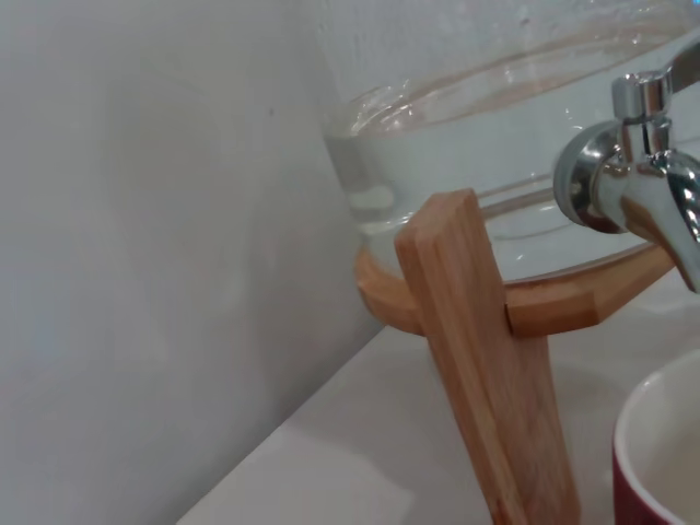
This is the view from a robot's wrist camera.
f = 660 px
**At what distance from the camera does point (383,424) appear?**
Approximately 35.9 cm

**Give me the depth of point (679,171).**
Approximately 17.3 cm

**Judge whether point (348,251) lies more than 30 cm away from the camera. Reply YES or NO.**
YES

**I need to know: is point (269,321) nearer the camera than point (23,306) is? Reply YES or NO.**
NO

